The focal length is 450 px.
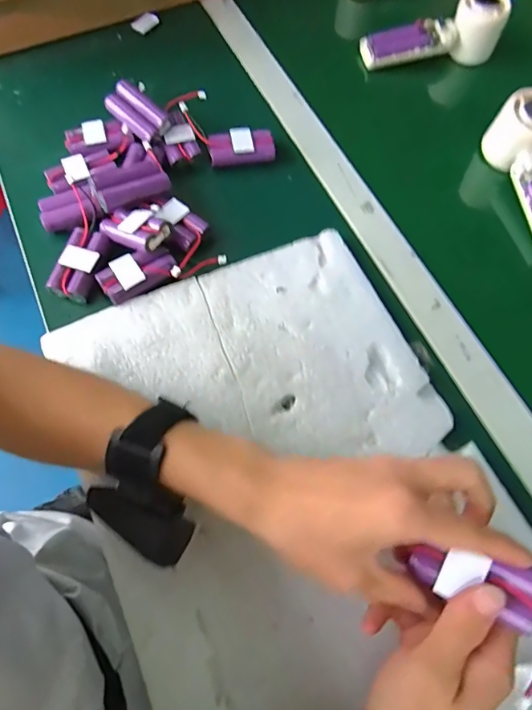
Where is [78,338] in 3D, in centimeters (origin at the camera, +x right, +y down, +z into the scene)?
(-16.0, -1.4, 38.4)

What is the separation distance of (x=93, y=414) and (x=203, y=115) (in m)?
0.356

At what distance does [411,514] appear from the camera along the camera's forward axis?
22.3 centimetres

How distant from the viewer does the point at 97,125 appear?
46.7 cm

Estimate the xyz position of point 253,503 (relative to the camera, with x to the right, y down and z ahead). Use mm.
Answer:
(-6, 78, 239)

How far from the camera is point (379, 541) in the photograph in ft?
0.742

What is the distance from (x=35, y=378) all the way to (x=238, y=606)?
200 millimetres

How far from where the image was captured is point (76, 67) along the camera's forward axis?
0.524 m

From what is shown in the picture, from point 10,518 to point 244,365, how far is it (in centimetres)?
28.5

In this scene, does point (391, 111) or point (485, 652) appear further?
point (391, 111)

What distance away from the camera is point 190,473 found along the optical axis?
0.252m

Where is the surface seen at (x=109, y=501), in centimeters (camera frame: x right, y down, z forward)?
(-10.1, 9.4, 28.9)

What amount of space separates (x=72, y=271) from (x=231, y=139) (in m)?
0.209

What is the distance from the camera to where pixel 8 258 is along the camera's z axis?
1213mm

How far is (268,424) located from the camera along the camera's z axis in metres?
0.356

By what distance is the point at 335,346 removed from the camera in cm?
38.1

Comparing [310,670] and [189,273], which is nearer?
[310,670]

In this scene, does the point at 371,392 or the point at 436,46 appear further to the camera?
the point at 436,46

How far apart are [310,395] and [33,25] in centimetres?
53.2

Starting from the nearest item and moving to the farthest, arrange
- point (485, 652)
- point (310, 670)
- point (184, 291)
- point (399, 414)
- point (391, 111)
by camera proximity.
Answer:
point (485, 652)
point (310, 670)
point (399, 414)
point (184, 291)
point (391, 111)

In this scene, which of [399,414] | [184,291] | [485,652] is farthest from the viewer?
[184,291]

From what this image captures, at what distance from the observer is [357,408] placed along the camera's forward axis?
362mm

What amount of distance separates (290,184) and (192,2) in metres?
0.319
